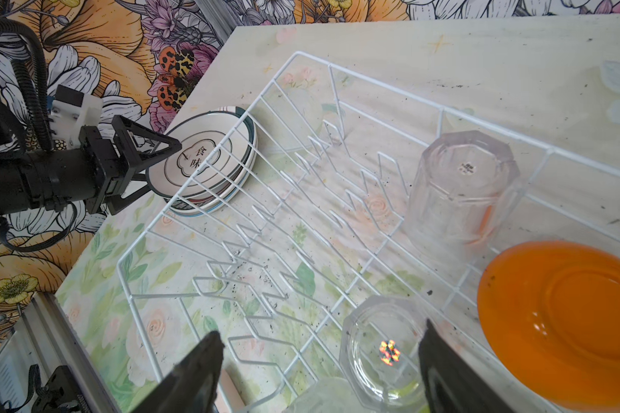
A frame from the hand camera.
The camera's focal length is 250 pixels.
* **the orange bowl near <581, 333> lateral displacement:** Right: 16.9 centimetres.
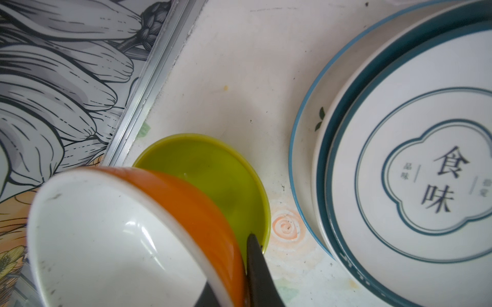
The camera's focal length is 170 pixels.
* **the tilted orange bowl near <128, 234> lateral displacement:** Left: 7.2 centimetres.
